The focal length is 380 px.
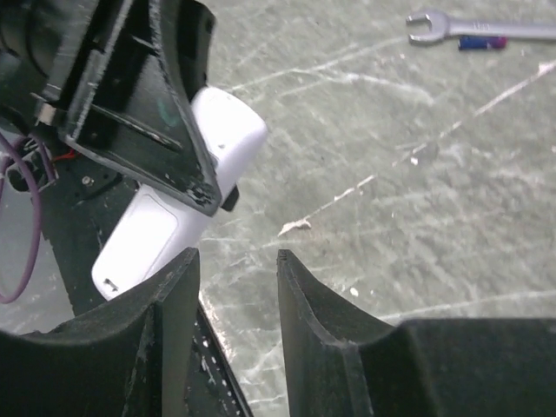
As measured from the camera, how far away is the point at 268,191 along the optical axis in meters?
0.40

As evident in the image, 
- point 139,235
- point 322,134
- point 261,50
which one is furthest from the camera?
point 261,50

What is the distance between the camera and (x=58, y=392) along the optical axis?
0.05m

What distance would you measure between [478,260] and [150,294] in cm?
32.6

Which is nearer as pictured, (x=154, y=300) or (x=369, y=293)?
(x=154, y=300)

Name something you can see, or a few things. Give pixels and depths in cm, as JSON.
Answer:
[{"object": "remote", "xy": [227, 139], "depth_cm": 19.3}]

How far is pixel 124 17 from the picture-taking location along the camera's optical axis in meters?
0.17

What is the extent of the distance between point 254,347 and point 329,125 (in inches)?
9.41

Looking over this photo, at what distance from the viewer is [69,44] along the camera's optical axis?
6.88 inches

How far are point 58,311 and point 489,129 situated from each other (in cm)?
47.9

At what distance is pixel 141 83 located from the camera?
7.29 inches

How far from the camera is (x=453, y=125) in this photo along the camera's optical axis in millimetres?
388

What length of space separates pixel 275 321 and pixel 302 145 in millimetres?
184

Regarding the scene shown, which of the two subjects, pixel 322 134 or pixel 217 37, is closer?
pixel 322 134

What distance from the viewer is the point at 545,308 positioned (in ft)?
1.06

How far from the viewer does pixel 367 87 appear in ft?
1.37

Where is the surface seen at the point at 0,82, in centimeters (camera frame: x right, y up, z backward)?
(-25.6, 11.7, -32.7)

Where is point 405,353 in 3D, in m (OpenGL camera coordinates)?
(0.011, -0.012, -0.033)
